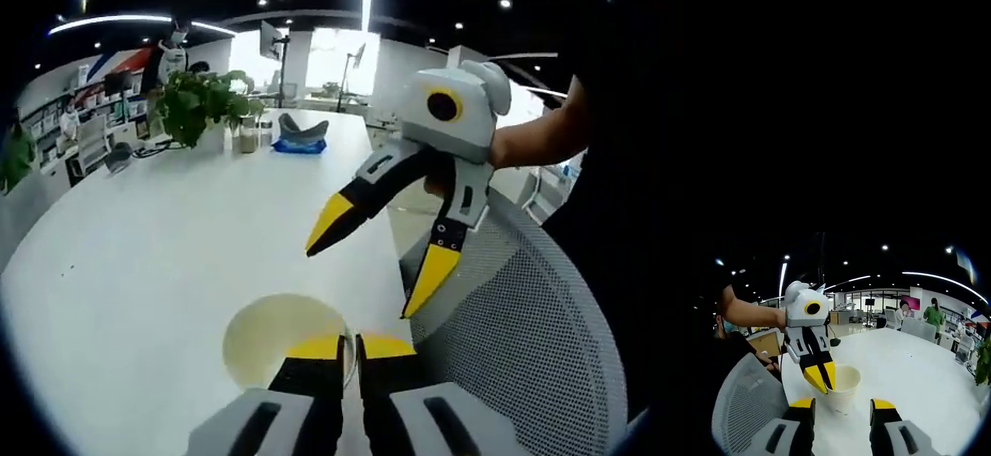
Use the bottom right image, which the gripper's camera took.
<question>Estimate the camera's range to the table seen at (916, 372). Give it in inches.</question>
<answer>13.4 in.</answer>
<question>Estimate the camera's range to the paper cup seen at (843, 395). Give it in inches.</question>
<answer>5.9 in.</answer>
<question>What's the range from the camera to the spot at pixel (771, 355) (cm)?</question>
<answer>155.9 cm.</answer>
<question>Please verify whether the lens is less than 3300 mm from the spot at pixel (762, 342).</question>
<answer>Yes.</answer>
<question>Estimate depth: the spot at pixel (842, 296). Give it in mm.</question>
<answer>5445 mm.</answer>
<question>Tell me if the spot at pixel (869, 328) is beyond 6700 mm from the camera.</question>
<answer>No.</answer>
